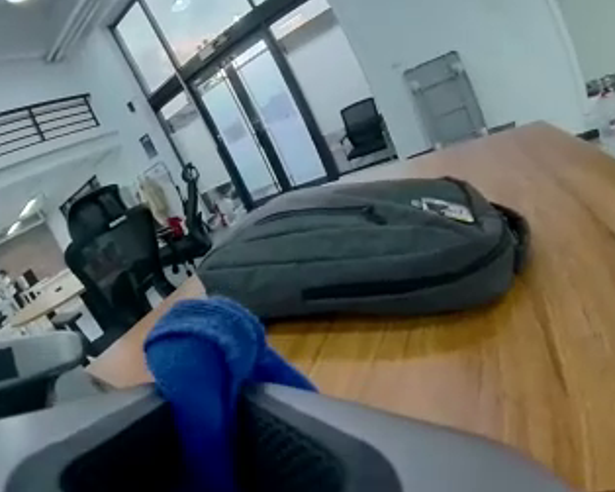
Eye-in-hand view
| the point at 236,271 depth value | 0.42 m |
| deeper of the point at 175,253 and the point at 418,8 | the point at 418,8 |
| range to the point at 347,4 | 3.10 m |
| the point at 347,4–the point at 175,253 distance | 3.50 m |
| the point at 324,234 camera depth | 0.38 m |
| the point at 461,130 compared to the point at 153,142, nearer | the point at 461,130 |
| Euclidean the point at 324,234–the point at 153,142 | 5.54 m |
